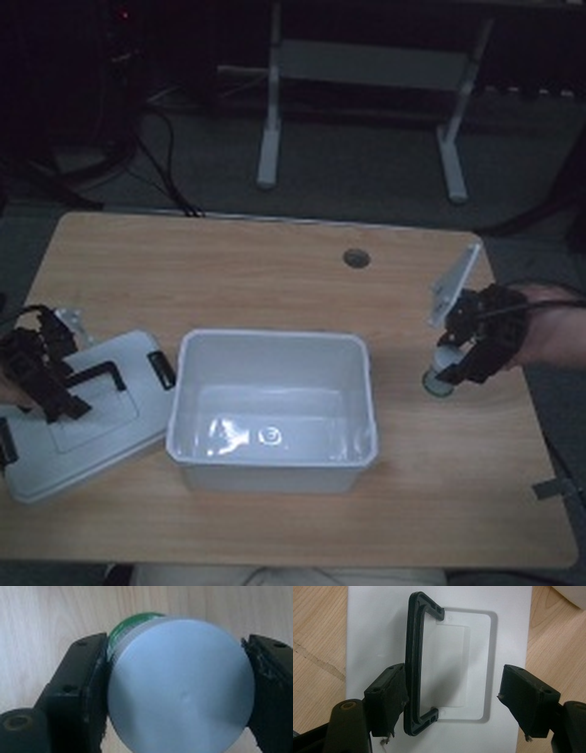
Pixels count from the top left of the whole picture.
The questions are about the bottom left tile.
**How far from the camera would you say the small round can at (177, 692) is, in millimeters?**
89mm.

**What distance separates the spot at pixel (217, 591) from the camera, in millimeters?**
275mm.

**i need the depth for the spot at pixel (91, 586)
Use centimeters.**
26.6cm.

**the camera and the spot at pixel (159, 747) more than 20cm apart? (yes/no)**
No.

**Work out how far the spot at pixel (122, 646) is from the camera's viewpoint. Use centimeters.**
9.1cm.

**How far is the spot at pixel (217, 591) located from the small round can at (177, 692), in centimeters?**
20.4cm.

